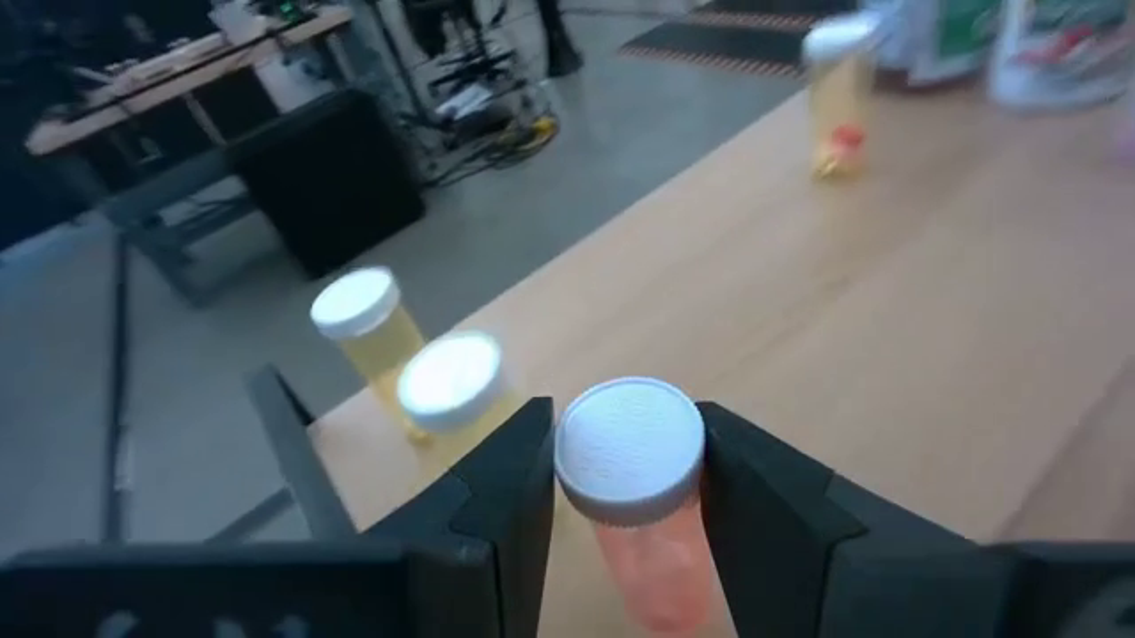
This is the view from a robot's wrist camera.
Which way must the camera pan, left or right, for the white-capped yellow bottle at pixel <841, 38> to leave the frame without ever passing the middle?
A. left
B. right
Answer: A
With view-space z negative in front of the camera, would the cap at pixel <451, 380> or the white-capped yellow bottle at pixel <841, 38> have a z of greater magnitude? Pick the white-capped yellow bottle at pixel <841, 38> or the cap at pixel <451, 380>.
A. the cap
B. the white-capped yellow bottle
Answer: B
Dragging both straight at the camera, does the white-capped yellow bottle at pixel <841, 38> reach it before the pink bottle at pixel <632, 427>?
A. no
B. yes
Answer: A
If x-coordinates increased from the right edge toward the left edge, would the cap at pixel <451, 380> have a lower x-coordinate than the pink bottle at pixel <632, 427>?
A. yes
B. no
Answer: B
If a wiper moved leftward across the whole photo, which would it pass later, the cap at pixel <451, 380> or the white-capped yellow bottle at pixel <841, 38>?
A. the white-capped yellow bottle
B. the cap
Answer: B
